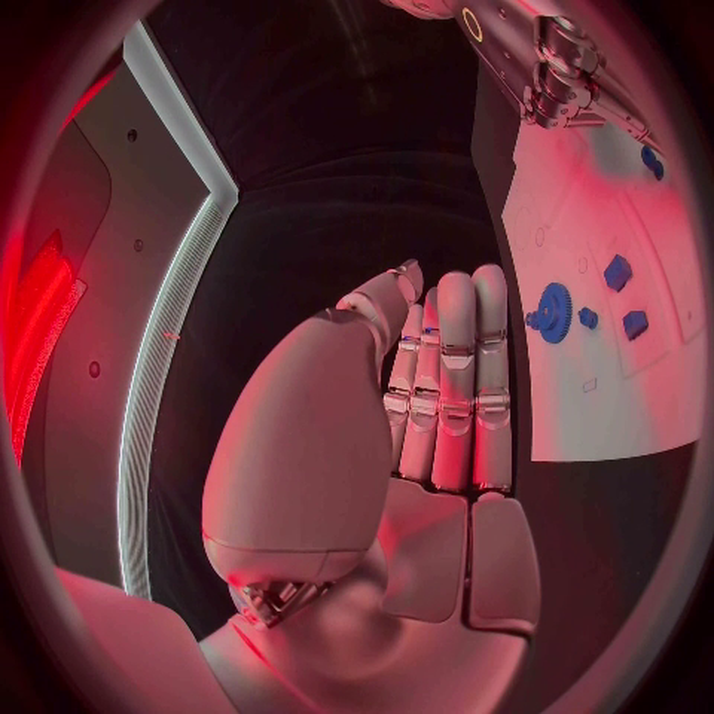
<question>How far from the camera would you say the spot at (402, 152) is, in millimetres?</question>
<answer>948 millimetres</answer>
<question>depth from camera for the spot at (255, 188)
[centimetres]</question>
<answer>144.7 centimetres</answer>
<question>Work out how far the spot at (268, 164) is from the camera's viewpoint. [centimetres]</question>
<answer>130.8 centimetres</answer>
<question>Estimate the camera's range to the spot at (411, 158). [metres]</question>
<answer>0.915 metres</answer>
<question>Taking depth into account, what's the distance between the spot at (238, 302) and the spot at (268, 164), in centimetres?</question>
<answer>106.7 centimetres</answer>
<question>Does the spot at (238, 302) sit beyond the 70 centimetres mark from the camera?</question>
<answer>yep</answer>
